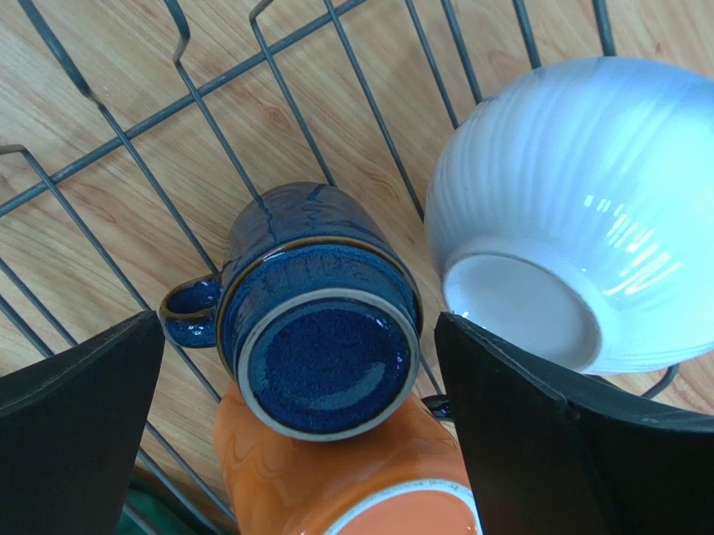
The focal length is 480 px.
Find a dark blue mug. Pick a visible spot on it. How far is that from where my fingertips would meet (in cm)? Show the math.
Where the fingertips would meet: at (299, 321), depth ≈ 14.9 cm
Dark blue mug: at (306, 313), depth ≈ 12.4 cm
Forward = object depth − fingertip depth = 12.4 − 14.9 = -2.5 cm
Right of the fingertips ≈ 0.2 cm
Down from the fingertips ≈ -0.5 cm
Total distance = √(forward² + right² + down²) = √((-2.5)² + 0.2² + (-0.5)²) = 2.6 cm
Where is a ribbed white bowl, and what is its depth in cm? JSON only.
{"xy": [603, 221], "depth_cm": 13.0}
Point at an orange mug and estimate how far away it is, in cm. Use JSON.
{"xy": [378, 481], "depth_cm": 13.9}
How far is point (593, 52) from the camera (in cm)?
24.3
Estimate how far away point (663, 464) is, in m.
0.056
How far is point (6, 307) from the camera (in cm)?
19.6
